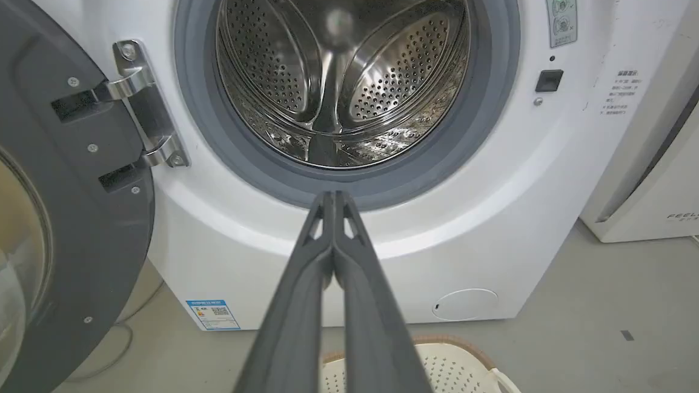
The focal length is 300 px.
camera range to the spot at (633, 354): 21.6 inches
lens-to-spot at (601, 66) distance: 10.8 inches
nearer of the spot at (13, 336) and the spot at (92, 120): the spot at (13, 336)
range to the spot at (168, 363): 22.3 inches
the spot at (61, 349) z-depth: 11.9 inches
